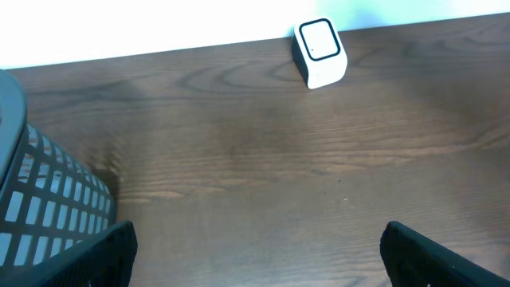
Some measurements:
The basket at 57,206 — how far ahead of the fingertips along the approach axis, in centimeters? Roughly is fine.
I'd say 16 centimeters.
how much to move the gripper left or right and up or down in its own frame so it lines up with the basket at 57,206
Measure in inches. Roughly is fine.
The alignment correction needed for the basket at 57,206 in the tool frame is 9 inches to the left and 5 inches down.
